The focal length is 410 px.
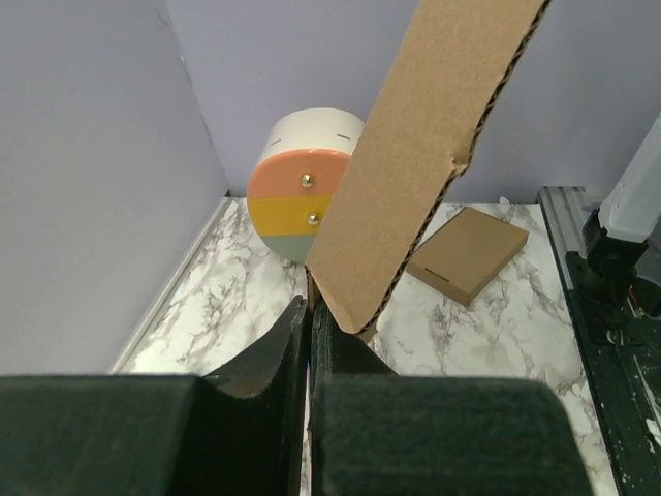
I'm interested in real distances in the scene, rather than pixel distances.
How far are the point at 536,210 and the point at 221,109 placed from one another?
2.343ft

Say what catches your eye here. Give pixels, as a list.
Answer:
- paper box (413, 176)

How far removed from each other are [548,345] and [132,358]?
0.675 m

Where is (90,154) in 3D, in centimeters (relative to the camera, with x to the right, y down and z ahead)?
(-37.9, -15.4, 62.4)

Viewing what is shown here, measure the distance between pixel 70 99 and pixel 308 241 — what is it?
1.380 ft

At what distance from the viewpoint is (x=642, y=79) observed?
70.8 centimetres

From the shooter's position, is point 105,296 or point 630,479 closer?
point 630,479

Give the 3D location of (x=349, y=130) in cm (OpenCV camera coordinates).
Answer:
(2.6, -20.8, 68.6)

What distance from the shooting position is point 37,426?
31mm

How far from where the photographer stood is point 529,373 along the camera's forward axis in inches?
22.88

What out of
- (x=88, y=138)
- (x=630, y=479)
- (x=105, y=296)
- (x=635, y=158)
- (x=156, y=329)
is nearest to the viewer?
(x=630, y=479)

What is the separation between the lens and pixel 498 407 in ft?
0.104

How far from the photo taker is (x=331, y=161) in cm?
62.5

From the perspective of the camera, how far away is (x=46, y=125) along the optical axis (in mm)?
552

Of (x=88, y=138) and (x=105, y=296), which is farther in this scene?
(x=105, y=296)

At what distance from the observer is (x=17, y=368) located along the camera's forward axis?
52.9 cm

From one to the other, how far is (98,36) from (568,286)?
0.864 metres

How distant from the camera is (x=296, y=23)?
29.47 inches
